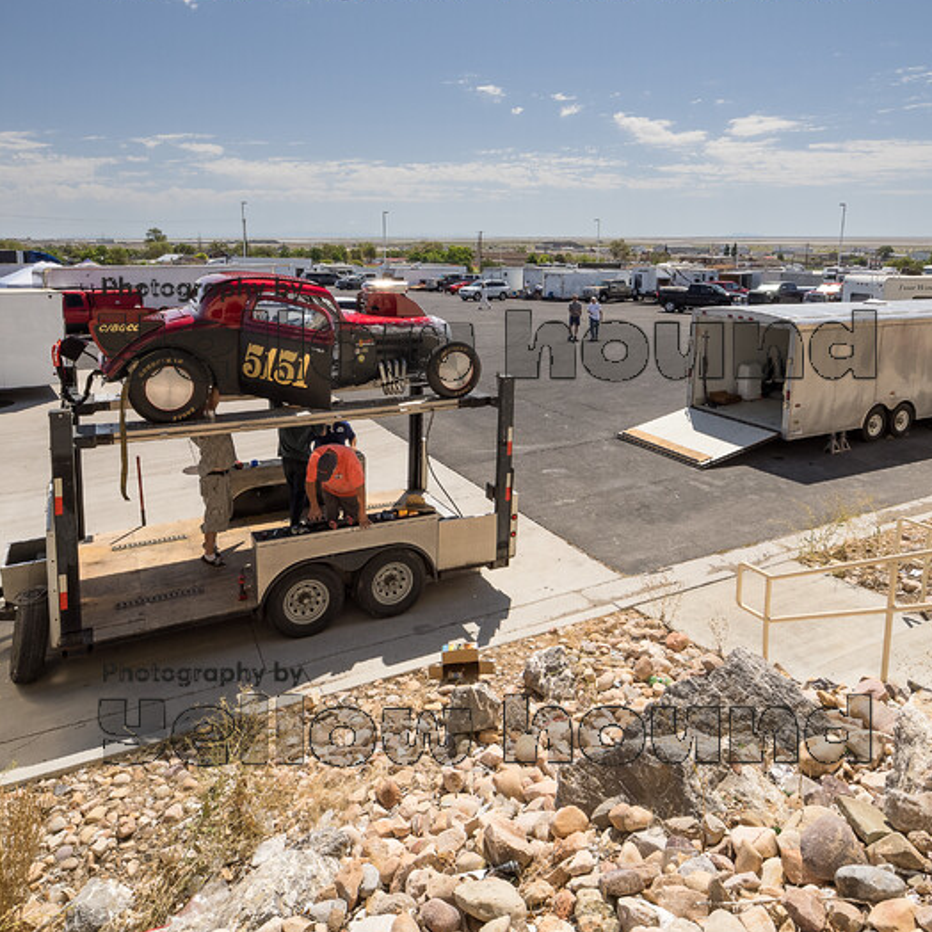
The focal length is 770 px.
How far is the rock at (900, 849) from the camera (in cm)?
382.8
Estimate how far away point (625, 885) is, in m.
3.814
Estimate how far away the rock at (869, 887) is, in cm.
362.5
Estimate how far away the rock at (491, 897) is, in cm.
378.3
